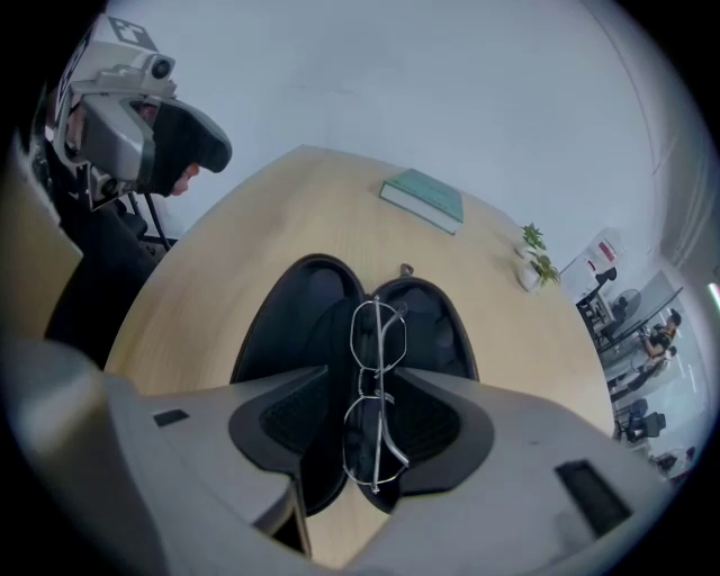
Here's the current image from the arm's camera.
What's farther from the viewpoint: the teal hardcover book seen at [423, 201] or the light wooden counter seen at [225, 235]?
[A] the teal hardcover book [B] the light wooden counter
A
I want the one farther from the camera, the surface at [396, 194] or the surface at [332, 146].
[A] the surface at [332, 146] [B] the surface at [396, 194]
A
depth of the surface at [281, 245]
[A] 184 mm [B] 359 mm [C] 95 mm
A
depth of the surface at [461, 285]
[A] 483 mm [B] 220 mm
B
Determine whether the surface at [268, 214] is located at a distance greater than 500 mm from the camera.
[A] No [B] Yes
A
